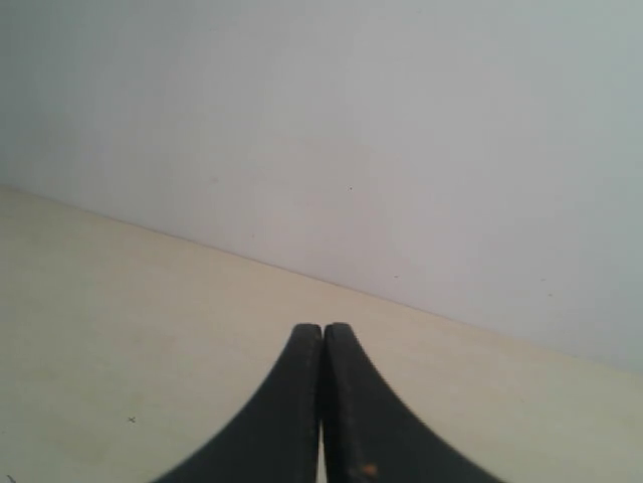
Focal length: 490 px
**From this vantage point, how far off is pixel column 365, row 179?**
28.4 inches

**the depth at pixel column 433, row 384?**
23.3 inches

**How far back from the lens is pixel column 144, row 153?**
32.9 inches

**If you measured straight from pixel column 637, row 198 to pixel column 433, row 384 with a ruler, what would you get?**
13.3 inches

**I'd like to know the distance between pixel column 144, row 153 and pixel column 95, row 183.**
5.1 inches

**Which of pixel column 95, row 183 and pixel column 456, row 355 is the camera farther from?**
pixel column 95, row 183

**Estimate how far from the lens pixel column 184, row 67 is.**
29.9 inches

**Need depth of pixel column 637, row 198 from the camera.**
24.1 inches

